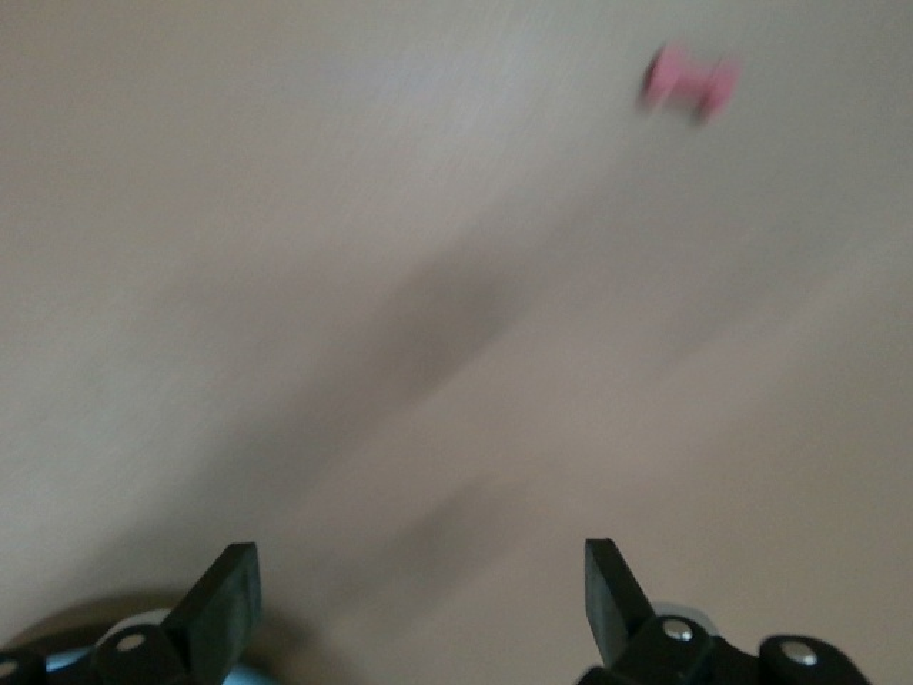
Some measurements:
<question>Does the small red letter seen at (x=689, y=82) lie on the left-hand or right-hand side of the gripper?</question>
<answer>My answer: right.</answer>
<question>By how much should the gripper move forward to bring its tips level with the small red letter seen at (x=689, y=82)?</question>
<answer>Around 0.065 meters forward.</answer>
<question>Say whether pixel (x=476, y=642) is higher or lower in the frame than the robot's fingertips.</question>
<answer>In the frame, pixel (x=476, y=642) appears lower than the robot's fingertips.</answer>
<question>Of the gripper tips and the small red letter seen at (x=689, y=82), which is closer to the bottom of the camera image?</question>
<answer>The gripper tips are closer to the bottom edge than the small red letter seen at (x=689, y=82).</answer>
